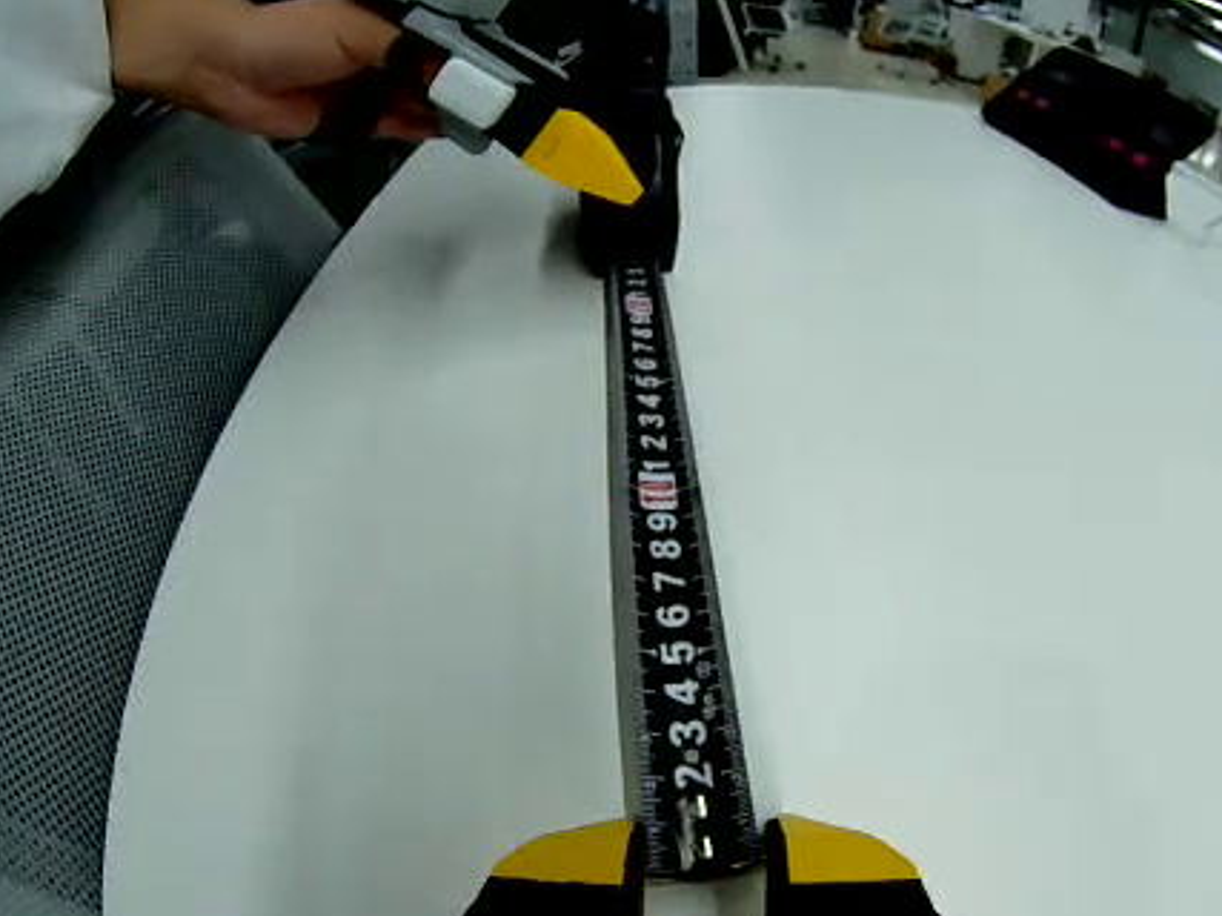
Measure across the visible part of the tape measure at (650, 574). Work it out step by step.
True size ≈ 2.4 cm
Edge pixels: (616, 580), (709, 564)
Size in pixels = √((709 - 616)² + (580 - 564)²) = 94 px
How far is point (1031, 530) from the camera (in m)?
0.17
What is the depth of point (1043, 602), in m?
0.16
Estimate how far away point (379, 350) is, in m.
0.23
